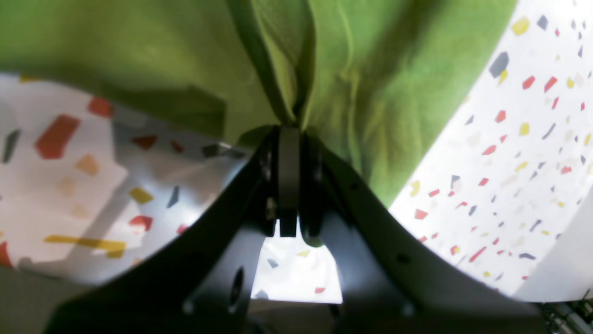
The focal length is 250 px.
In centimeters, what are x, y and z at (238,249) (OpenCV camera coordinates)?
(-1.5, 2.2, 6.7)

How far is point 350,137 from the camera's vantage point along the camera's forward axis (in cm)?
12.6

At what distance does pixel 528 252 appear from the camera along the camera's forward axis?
25.3 centimetres

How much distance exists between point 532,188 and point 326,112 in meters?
0.21

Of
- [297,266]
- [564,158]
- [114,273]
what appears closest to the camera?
[114,273]

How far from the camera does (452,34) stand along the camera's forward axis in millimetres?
127

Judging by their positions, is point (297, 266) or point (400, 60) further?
point (297, 266)

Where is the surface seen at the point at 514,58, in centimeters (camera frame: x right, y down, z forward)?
(12.7, -6.3, 14.6)

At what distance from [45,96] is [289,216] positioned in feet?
0.32

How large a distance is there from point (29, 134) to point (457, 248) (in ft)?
0.89

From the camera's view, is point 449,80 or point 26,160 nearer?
point 26,160

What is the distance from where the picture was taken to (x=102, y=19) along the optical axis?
85 mm

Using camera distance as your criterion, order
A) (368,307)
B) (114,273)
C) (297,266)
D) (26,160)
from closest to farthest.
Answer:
(368,307)
(26,160)
(114,273)
(297,266)

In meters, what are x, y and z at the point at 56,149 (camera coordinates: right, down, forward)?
(-0.092, -0.007, 0.096)

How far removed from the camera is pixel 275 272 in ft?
0.51

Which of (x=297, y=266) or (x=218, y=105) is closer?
(x=218, y=105)

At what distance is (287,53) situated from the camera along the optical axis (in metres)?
0.10

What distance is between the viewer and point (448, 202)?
0.18m

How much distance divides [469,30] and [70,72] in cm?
17.7

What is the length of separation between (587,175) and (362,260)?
0.30m

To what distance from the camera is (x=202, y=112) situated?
0.350ft

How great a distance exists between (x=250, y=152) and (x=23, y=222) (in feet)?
0.31

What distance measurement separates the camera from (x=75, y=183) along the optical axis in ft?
0.34
